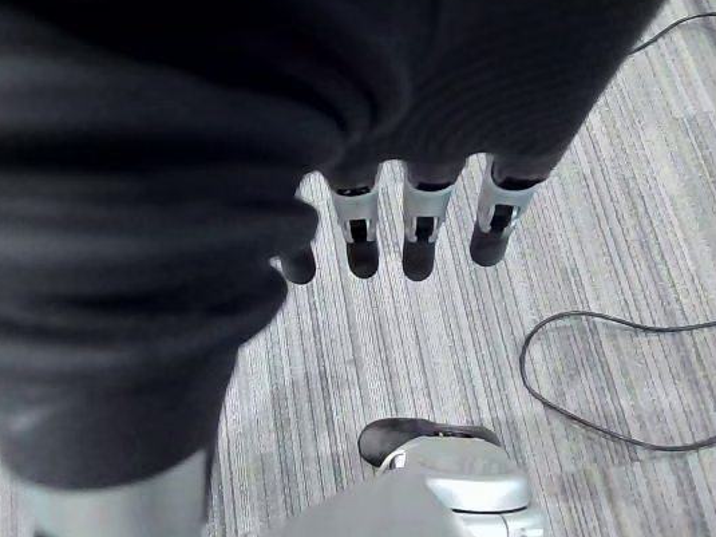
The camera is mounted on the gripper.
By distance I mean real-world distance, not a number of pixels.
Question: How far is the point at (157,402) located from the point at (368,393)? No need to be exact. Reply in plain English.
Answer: It's about 56 cm.

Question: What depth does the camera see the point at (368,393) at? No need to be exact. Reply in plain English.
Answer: Close to 59 cm.

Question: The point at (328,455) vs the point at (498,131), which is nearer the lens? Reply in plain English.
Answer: The point at (498,131) is closest.

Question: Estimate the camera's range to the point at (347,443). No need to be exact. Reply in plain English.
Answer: Looks like 57 cm.

